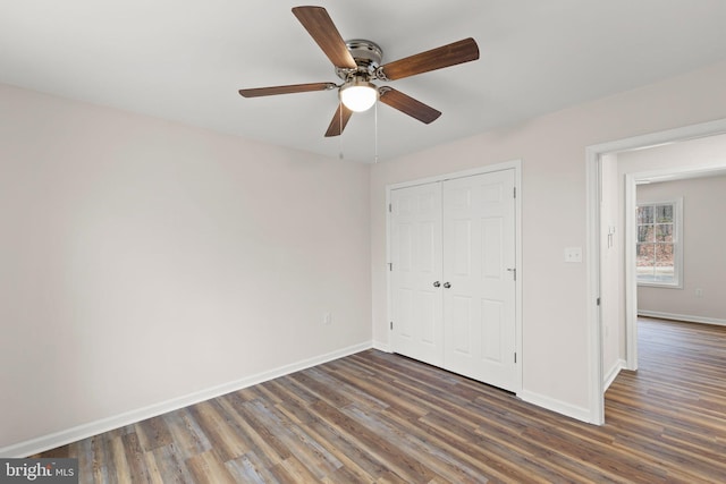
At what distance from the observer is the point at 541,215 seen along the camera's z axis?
2783 millimetres

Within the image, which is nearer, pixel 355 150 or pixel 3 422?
pixel 3 422

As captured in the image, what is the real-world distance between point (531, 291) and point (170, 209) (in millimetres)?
3148

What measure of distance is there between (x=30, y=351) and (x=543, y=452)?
136 inches

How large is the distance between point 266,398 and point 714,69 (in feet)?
13.1

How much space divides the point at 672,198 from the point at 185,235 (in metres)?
7.41

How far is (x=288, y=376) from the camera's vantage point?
3404 mm

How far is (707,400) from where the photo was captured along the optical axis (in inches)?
109

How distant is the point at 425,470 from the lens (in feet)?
6.50

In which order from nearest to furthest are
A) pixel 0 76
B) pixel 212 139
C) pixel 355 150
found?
pixel 0 76
pixel 212 139
pixel 355 150

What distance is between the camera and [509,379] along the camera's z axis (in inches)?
118

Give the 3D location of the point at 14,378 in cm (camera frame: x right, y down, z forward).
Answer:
(-227, 89, 214)

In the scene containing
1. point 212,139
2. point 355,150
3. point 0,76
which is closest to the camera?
point 0,76

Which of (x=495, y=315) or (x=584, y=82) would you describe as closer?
(x=584, y=82)

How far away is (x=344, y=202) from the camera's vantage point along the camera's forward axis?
403cm

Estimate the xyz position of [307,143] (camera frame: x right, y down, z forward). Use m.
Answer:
(-0.56, -1.01, 3.38)

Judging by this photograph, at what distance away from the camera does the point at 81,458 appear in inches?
84.0

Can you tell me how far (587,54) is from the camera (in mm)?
1861

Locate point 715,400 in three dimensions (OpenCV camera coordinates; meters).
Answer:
(2.95, 1.33, 2.76)

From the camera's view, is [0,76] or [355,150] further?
[355,150]

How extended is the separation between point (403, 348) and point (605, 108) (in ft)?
9.99

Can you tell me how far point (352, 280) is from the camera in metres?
4.12

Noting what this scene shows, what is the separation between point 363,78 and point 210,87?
1152 mm
